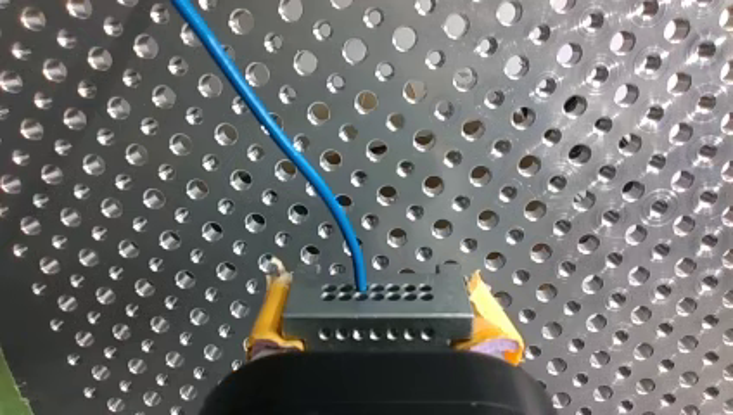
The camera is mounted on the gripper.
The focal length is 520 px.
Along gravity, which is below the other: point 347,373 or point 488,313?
point 488,313
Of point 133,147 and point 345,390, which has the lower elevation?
point 133,147
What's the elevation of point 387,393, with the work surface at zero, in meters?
0.151 m
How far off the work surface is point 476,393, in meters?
0.151 m
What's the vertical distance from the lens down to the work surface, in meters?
0.215 m
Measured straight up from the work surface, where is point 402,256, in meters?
0.000 m
